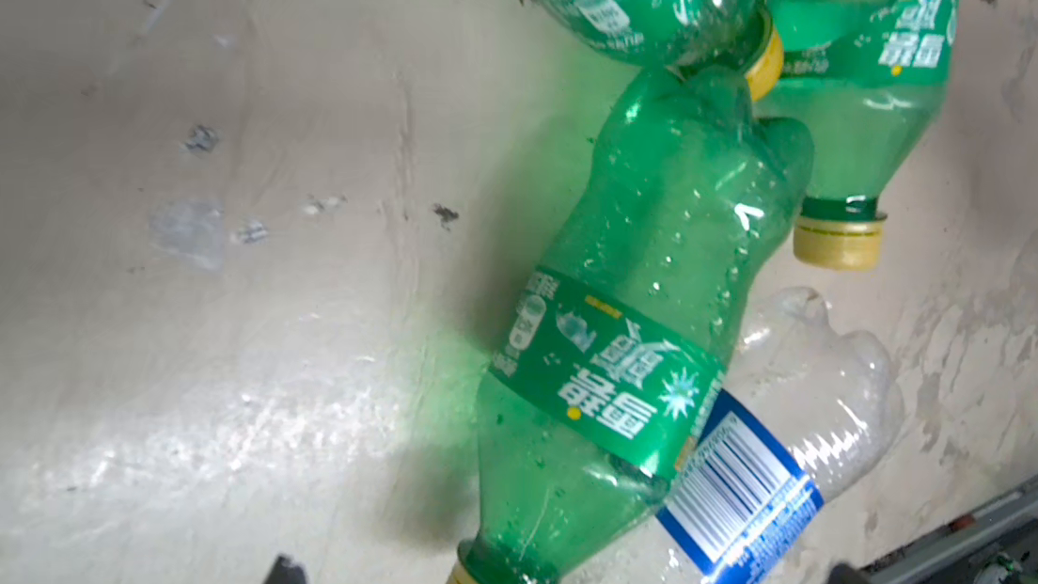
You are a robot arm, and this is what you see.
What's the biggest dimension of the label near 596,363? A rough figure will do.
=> 0.05 m.
